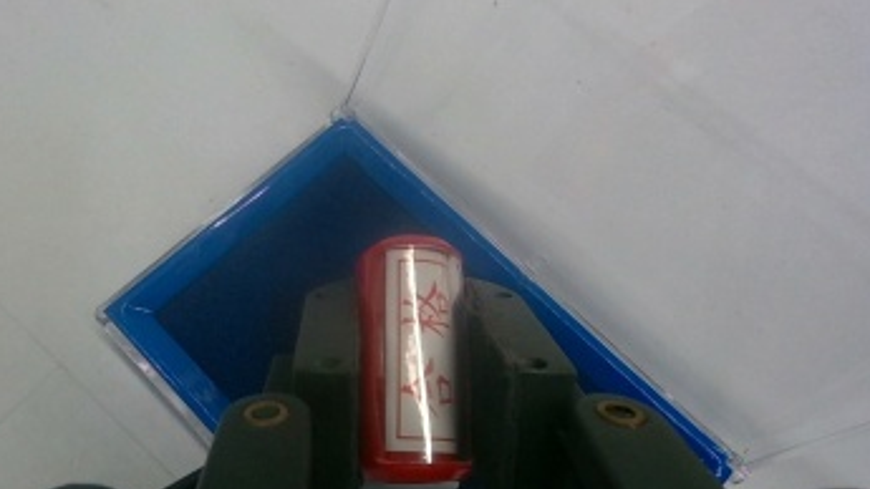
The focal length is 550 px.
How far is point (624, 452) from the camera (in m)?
0.06
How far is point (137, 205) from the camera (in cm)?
15.7
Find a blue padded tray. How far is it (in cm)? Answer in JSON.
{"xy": [203, 318], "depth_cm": 13.2}
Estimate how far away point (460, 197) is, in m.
0.16
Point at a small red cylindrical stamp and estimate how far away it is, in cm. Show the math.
Pixel: (409, 278)
Edges: (409, 235), (416, 482)
Size in pixels = √((416 − 409)² + (482 − 235)²) = 247 px
True size ≈ 4.3 cm
Distance = focal length × true size ÷ size in pixels = 550 × 4.3 ÷ 247 = 9.6 cm
